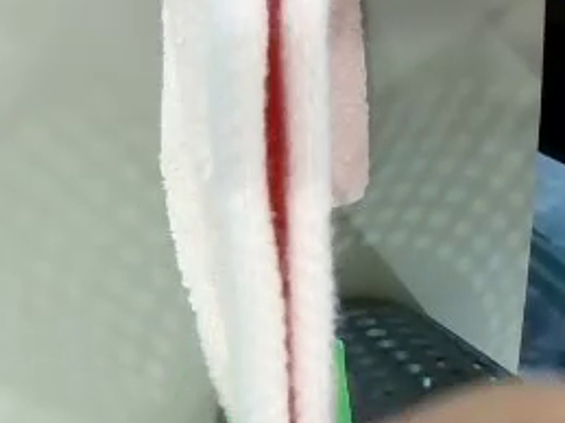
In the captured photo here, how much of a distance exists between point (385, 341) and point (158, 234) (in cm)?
16.5

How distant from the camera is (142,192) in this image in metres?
0.512

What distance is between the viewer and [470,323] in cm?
59.2

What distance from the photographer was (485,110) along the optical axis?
543mm

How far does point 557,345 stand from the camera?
4.712ft

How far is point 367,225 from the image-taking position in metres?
0.550

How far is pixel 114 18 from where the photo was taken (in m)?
0.475

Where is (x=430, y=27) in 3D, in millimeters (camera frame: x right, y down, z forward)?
(101, -124, 517)

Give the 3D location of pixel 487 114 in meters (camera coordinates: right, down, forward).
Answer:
(0.146, -0.068, 0.544)

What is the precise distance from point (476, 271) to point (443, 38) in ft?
0.580

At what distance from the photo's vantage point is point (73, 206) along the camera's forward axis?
50.5 centimetres

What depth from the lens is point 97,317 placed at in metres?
0.531

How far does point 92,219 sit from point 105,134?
58 millimetres

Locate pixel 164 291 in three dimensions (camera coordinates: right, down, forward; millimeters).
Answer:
(-80, 55, 534)

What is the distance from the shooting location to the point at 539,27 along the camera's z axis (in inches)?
20.94
